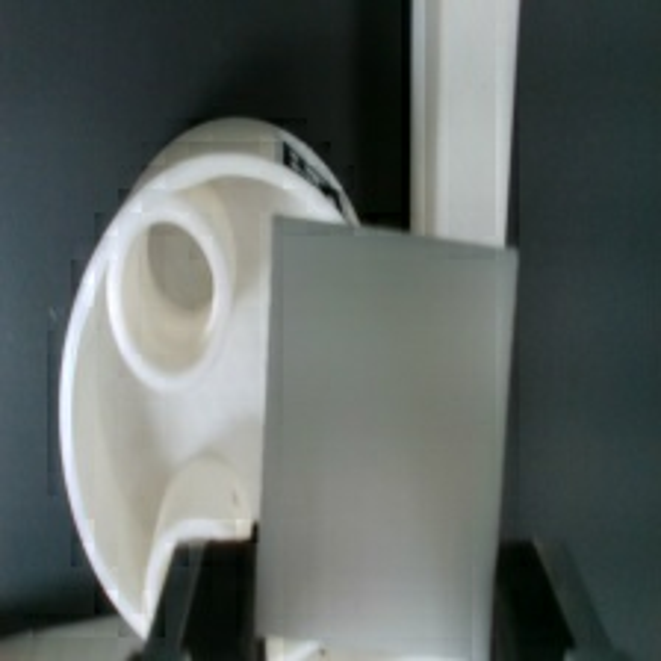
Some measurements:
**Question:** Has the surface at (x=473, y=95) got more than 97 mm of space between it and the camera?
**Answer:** yes

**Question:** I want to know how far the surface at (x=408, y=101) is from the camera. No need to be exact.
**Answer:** 15 cm

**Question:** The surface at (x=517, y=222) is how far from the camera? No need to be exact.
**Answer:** 17 cm

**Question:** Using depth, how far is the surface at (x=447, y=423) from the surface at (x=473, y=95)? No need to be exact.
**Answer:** 7 cm

